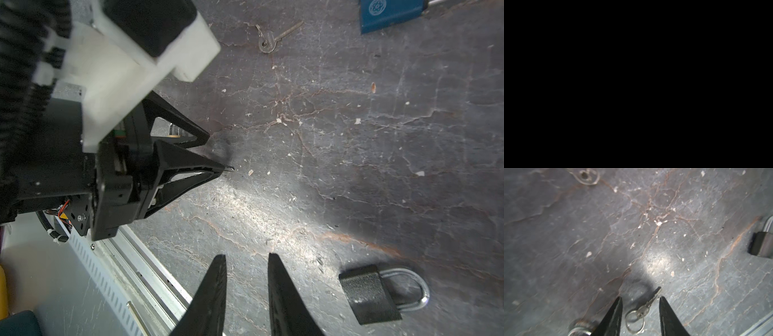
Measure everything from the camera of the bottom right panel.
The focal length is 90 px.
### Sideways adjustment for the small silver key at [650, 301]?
0.012 meters right

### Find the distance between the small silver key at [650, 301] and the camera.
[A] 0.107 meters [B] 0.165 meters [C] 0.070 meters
[A]

